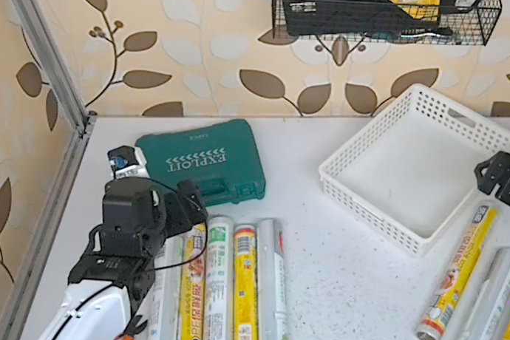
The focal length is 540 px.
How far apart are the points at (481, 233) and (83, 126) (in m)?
0.90
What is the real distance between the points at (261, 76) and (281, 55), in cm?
7.4
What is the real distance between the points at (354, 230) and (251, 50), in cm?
42.4
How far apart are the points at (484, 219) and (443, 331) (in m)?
0.24
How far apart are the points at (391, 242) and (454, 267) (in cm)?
12.3
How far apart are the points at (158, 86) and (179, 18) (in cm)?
19.2
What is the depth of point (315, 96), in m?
1.21
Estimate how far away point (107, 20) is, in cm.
106.8
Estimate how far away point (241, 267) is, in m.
0.95
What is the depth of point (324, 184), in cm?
106.4
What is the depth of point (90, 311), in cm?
54.9
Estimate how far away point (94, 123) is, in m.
1.24
